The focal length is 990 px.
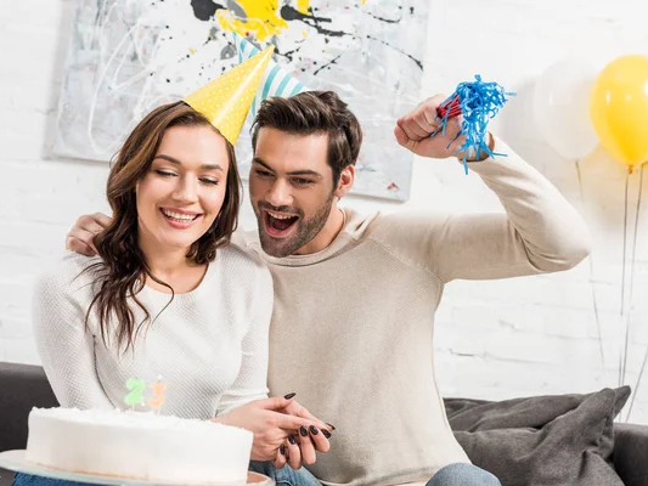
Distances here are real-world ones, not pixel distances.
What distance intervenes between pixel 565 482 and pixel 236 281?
3.12 ft

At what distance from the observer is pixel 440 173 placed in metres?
3.32

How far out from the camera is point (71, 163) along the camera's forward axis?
10.5ft

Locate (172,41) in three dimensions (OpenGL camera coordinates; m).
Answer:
(-0.49, 0.65, -3.19)

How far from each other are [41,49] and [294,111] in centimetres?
139

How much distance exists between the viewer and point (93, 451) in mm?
1345

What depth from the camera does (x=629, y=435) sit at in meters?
2.42

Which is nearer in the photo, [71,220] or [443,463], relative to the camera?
[443,463]

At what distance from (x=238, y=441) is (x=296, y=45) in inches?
80.0

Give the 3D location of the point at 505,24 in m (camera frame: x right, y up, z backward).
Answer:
(0.62, 0.75, -3.38)

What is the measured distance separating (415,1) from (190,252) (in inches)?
63.2

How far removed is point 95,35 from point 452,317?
4.90 ft

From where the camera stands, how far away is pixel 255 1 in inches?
127

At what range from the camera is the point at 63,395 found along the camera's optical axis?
1.78 meters

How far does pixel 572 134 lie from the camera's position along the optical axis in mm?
3164

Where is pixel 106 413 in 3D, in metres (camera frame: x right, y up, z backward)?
(-0.32, -0.25, -1.47)

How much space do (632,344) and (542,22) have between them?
1152mm

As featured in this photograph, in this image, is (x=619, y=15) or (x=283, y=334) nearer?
(x=283, y=334)

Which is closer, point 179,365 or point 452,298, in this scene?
point 179,365

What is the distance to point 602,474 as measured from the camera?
234 centimetres

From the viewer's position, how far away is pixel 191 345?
1.89 metres
